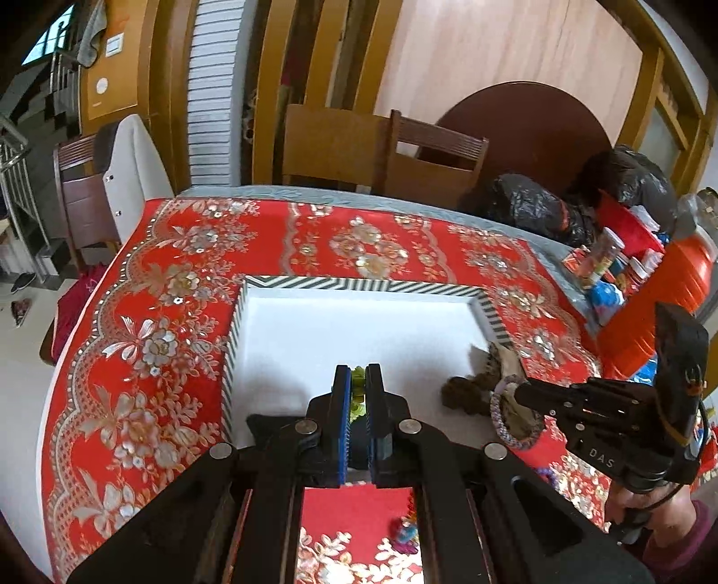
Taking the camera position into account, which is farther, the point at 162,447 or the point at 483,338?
the point at 483,338

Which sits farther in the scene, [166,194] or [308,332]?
[166,194]

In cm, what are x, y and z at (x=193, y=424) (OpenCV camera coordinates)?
(-16.1, 11.9, 21.4)

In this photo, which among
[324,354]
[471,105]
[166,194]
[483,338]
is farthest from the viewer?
[471,105]

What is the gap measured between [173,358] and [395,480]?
28.8cm

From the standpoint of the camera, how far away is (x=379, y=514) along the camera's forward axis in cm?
19.5

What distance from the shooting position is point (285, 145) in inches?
33.55

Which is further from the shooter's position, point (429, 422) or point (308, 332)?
point (308, 332)

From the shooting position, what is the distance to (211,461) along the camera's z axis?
0.185 ft

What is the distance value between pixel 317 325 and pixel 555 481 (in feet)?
1.212

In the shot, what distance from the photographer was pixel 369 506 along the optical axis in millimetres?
200

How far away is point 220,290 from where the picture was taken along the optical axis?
0.332m

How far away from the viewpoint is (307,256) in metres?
0.411

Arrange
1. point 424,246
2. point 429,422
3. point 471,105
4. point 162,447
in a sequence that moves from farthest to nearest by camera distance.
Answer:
1. point 471,105
2. point 424,246
3. point 429,422
4. point 162,447

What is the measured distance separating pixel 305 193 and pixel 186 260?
0.298 metres

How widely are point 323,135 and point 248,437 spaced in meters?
0.935

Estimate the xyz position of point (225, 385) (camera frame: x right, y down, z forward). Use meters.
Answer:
(-0.119, 0.074, 0.216)

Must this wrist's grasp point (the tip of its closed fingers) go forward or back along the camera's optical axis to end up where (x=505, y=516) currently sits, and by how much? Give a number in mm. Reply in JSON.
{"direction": "back", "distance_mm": 91}

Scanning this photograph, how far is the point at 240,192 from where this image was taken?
51.1 cm

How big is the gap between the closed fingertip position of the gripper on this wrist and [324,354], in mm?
175

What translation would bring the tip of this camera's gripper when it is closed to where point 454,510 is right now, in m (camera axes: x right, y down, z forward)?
(0.020, 0.009, -0.088)

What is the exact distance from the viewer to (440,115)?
3.051 ft

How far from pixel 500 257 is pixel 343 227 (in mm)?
344

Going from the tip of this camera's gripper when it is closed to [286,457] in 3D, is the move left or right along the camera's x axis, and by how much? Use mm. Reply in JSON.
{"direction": "left", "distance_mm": 19}

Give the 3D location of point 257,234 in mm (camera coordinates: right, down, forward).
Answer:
(-168, -110, 425)

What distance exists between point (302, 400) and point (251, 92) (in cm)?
116.2

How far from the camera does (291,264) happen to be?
39.2 cm
